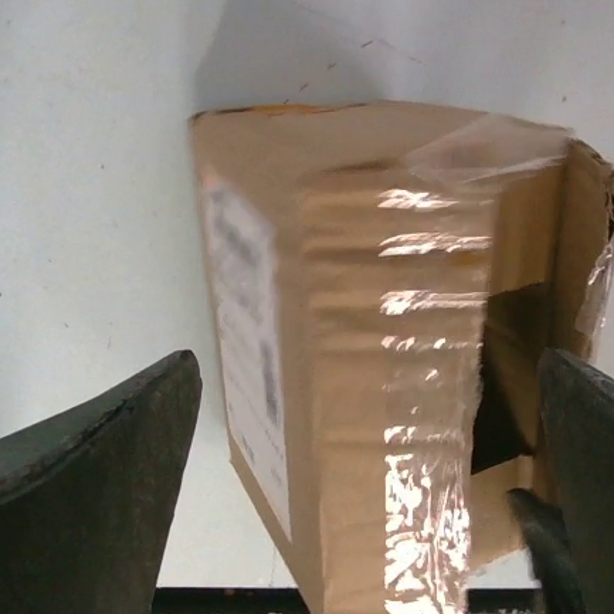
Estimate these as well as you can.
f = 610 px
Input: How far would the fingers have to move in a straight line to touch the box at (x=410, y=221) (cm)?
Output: 3.9
